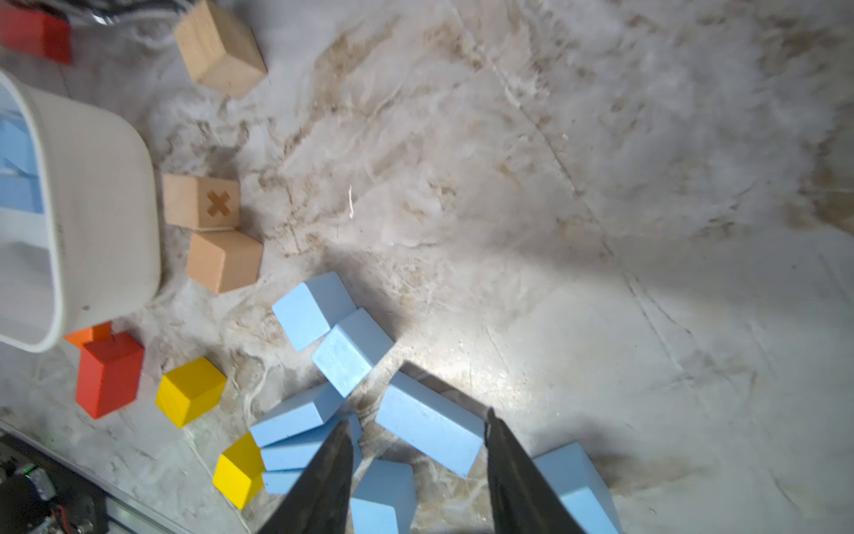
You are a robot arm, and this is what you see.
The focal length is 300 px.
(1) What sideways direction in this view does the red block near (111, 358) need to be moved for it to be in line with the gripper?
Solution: right
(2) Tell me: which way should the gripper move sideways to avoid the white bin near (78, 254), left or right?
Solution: right
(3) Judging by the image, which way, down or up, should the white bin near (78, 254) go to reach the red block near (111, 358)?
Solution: down
